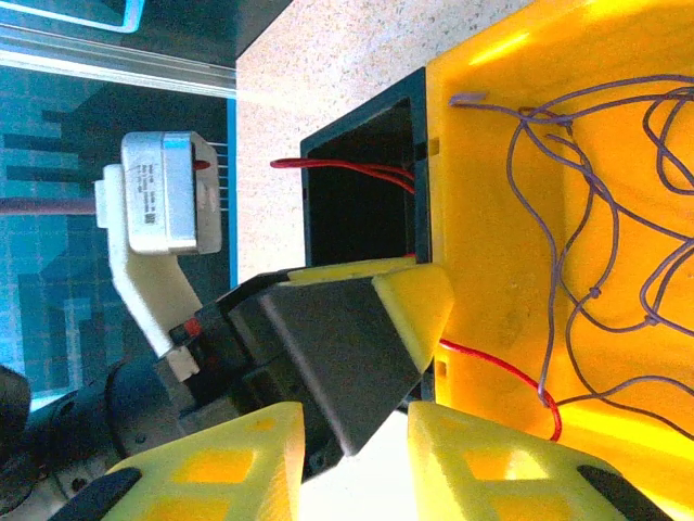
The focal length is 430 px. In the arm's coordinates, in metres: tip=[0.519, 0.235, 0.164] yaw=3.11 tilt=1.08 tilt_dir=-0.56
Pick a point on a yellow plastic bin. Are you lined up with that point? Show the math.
Yellow plastic bin: at (557, 48)
Spot straight below the gripper: (663, 348)
Gap right in the picture ≈ -0.006 m
Gap up in the picture ≈ 0.109 m
Picture right, in the arm's axes = (cos(yaw), sin(yaw)) = (cos(3.11), sin(3.11)) = (-1.000, 0.032)
Picture up, in the arm's axes = (-sin(yaw), cos(yaw)) = (-0.032, -1.000)
Move = gap right · picture right + gap up · picture up = -0.006 · (-1.000, 0.032) + 0.109 · (-0.032, -1.000) = (0.003, -0.109) m
Goal = tip + move = (0.519, 0.235) + (0.003, -0.109) = (0.522, 0.126) m
Distance to move = √(0.003² + (-0.109)²) = 0.109 m
Lined up (within 0.02 m)? 0.109 ≥ 0.02, so no
